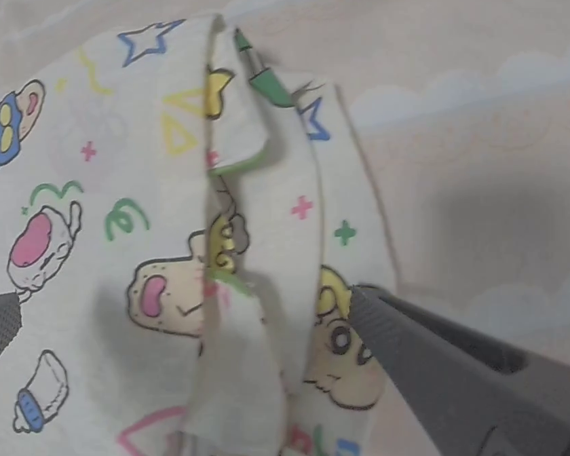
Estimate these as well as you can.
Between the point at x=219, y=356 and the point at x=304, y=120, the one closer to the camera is the point at x=219, y=356.
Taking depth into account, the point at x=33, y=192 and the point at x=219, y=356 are 4.0in apart.
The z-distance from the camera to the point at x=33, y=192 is 4.9in.
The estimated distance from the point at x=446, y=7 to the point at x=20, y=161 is 7.9in.
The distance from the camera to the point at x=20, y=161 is 5.0in.
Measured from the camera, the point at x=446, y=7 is 5.1in away.
